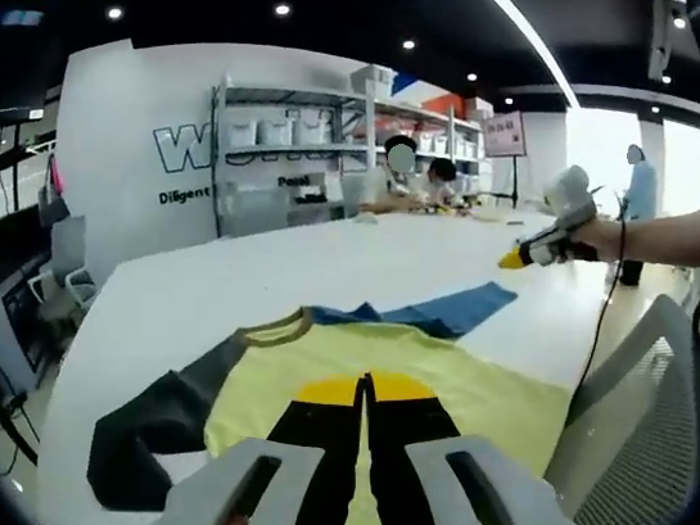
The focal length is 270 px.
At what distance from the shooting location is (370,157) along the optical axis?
8.776 feet

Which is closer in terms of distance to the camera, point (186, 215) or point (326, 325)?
point (326, 325)

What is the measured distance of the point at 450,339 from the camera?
1.277 ft

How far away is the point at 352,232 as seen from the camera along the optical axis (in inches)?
43.20

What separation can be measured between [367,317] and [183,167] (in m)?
2.60

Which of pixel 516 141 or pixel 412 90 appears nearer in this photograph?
pixel 516 141

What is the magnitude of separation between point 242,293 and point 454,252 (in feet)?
2.05

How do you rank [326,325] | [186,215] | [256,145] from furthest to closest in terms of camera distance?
[186,215]
[256,145]
[326,325]

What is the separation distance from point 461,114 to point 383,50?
7.384ft

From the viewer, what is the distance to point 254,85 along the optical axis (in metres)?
1.88

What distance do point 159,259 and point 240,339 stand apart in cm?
69.1

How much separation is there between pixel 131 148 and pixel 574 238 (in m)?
2.98

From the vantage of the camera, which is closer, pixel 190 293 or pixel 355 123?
pixel 190 293

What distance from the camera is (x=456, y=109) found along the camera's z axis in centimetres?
428.4

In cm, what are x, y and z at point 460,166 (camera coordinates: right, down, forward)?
(193.9, -167.9, 429.6)

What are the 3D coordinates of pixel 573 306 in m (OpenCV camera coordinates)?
(0.466, 0.097, 0.424)

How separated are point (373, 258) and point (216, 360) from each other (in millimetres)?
527

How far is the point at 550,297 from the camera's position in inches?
18.71

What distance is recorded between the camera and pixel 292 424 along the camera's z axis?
73 mm

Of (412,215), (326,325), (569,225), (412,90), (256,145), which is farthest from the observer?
(412,90)

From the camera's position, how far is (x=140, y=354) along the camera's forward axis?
333mm

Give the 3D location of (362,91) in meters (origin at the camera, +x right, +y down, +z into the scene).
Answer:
(0.143, -1.988, 2.734)

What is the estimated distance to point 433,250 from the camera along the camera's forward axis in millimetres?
833
